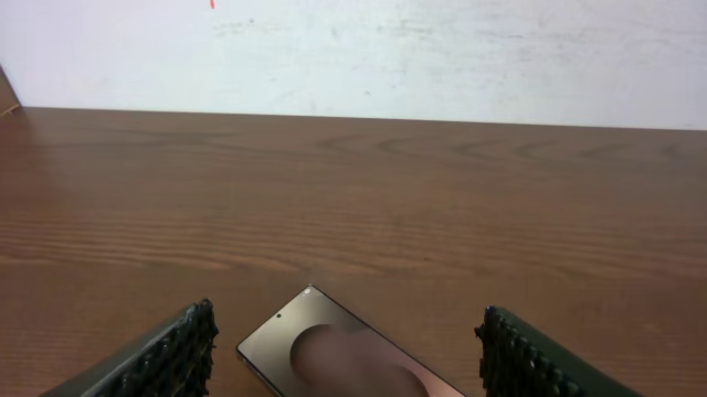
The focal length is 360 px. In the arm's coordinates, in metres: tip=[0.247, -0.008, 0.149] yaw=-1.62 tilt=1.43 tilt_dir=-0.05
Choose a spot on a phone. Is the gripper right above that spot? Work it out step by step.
Phone: pixel (330, 358)
Spot straight below the gripper: below the image
Gap right in the image ≈ -0.011 m
Gap up in the image ≈ 0.081 m
Image right, in the arm's axes = (cos(yaw), sin(yaw)) = (cos(-1.62), sin(-1.62)) = (-0.049, -0.999)
Image up, in the arm's axes = (-sin(yaw), cos(yaw)) = (0.999, -0.049)
Move = gap right × image right + gap up × image up = -0.011 × (-0.049, -0.999) + 0.081 × (0.999, -0.049) = (0.081, 0.007) m
New position = tip + move = (0.247, -0.008) + (0.081, 0.007) = (0.328, -0.001) m
Distance to move = √(0.081² + 0.007²) = 0.081 m
Lined up (within 0.02 m)? 0.081 ≥ 0.02, so no
